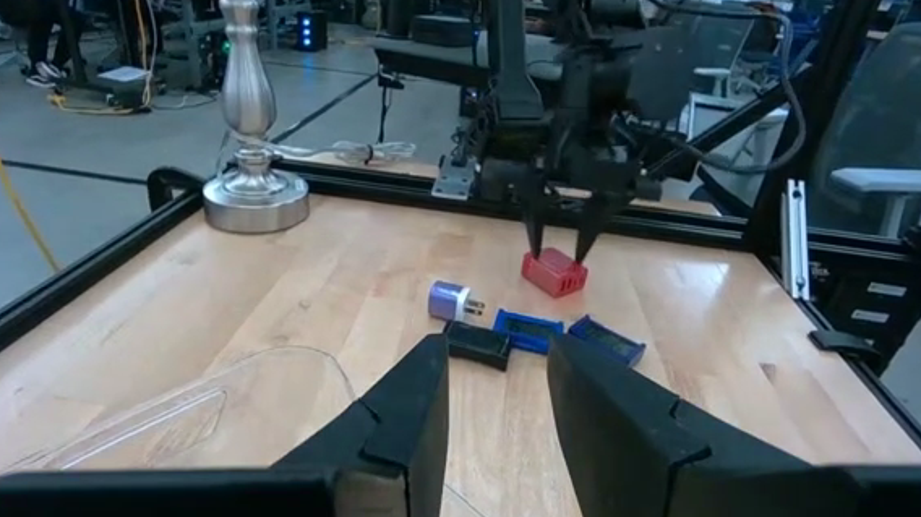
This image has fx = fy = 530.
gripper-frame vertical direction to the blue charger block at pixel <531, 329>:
down
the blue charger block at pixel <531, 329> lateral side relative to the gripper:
right
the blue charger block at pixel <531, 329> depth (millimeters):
476
